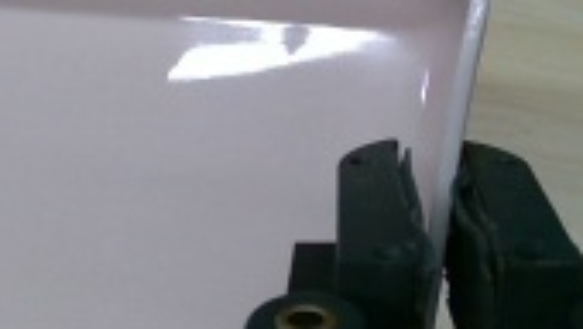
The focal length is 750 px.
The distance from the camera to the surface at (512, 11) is 0.284 meters.
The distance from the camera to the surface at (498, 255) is 0.078 meters.
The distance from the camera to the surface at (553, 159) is 0.247 meters.
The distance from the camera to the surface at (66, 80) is 0.193 meters.
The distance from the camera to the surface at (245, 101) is 0.176 meters.
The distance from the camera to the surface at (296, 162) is 0.166 meters.
